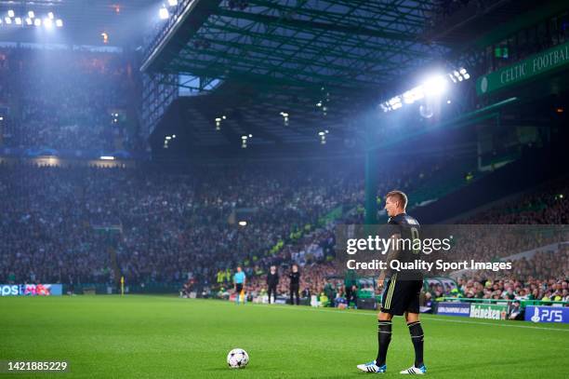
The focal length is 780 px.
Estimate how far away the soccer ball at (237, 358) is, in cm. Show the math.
Opposite edges: (226, 358), (249, 358)
Physical size ≈ 30.2 cm
Size in the image = 249 - 226 = 23 px
Distance from the camera = focal length * physical size / size in the image = 780 * 30.2 / 23 = 1024.2 cm
